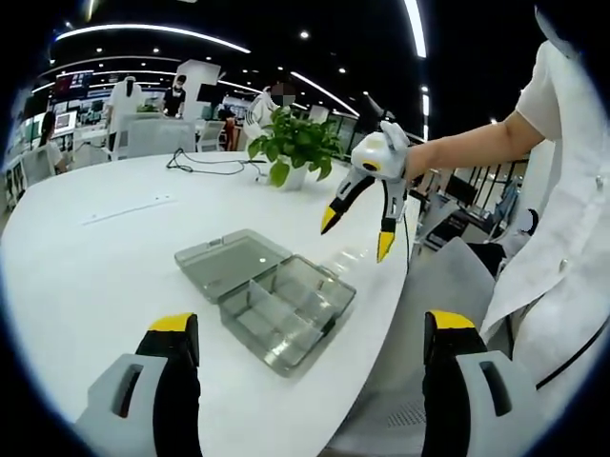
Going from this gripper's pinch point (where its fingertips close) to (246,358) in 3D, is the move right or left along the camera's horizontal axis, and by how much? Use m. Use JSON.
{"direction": "left", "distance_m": 0.076}

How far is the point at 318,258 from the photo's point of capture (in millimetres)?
414

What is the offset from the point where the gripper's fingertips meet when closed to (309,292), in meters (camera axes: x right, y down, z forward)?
(-0.004, 0.048, 0.198)

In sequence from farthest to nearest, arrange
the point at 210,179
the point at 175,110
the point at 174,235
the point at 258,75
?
the point at 258,75, the point at 175,110, the point at 210,179, the point at 174,235

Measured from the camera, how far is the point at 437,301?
268 millimetres

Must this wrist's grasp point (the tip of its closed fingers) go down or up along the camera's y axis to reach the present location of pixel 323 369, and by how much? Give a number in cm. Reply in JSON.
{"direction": "down", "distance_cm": 11.4}

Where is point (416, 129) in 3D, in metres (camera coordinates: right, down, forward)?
(3.027, -2.764, 4.631)

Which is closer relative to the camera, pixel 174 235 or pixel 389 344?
pixel 389 344

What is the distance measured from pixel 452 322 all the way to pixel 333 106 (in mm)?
6019

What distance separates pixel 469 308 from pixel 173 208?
2.050 ft

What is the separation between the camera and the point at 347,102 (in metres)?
4.711

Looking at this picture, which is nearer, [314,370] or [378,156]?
[314,370]

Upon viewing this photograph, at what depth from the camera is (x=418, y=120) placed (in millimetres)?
4212

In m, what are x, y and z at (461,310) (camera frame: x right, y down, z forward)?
(0.218, 0.119, 0.206)

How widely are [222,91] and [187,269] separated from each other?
4121 mm

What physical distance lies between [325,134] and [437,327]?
70.0 centimetres

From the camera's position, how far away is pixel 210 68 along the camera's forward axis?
360.5 centimetres

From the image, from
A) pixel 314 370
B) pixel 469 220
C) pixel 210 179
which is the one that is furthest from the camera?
pixel 469 220

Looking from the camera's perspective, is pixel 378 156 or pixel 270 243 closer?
pixel 378 156

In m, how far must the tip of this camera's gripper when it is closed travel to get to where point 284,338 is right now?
0.141

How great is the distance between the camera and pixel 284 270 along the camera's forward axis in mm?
307

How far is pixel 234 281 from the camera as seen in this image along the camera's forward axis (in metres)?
0.256

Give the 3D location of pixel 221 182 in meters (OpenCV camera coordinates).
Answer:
(-0.310, -0.159, 0.651)

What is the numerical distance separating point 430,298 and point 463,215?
273.5 centimetres

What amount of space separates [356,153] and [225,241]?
0.256 metres

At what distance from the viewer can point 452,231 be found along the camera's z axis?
234.1 cm

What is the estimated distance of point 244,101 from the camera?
174.93 inches
